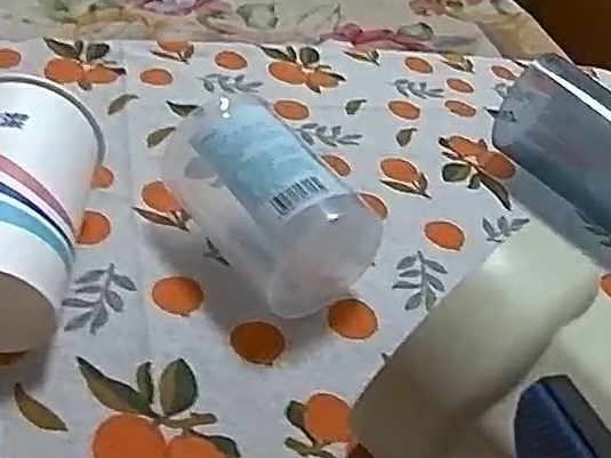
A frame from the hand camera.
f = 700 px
Scanning the image right to left, which of the striped paper cup or the blue-grey tumbler would the arm reach last? the striped paper cup
If the camera may only move in a straight line, which of the blue-grey tumbler or the striped paper cup is the shorter trip to bump? the striped paper cup
Suppose the image is cut in two down the middle and only the right piece is saved. Is the blue-grey tumbler in the saved piece? yes
Suppose a half-photo thumbnail must include the striped paper cup. Which half, right or left, should it show? left
